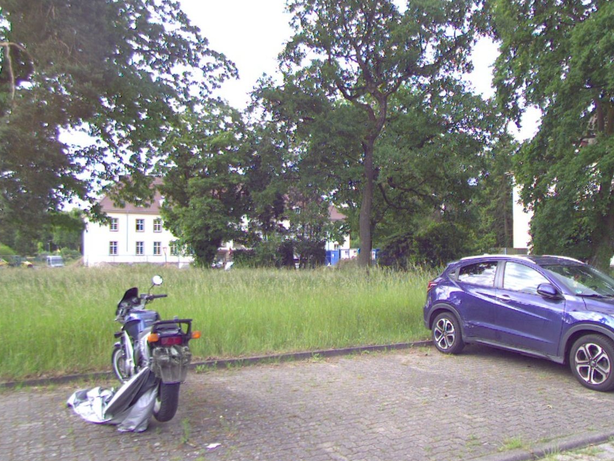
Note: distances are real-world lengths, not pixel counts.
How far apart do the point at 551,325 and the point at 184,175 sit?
1983 inches

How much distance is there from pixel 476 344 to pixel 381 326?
66.2 inches

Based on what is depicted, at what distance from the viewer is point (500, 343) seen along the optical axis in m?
7.52

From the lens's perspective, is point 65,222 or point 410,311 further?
point 65,222

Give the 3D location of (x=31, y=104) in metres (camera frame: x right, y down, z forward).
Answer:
(-9.76, -4.30, 19.44)

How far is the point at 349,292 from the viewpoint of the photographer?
10.5 m

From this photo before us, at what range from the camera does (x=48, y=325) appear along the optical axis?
296 inches

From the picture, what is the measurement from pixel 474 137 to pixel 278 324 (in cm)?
1864

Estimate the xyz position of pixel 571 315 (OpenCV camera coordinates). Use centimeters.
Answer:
(333, 102, 658)

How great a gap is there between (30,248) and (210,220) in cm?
2762

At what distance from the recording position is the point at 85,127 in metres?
25.6

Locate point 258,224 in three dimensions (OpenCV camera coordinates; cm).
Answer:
(-439, -55, 4947)

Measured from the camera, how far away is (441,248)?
1274 inches

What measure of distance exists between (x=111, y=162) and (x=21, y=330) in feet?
75.9

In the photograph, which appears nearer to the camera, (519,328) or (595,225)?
(519,328)

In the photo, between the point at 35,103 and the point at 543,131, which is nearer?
the point at 35,103

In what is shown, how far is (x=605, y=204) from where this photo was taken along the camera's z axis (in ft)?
86.8

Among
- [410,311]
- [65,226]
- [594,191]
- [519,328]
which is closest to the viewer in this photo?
[519,328]

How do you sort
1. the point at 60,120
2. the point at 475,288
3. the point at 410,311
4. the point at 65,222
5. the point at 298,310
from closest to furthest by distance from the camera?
1. the point at 475,288
2. the point at 298,310
3. the point at 410,311
4. the point at 60,120
5. the point at 65,222

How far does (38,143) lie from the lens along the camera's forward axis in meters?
19.5

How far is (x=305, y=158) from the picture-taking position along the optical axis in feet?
85.5

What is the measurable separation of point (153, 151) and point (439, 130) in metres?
34.8

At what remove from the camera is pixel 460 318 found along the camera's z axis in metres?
8.27
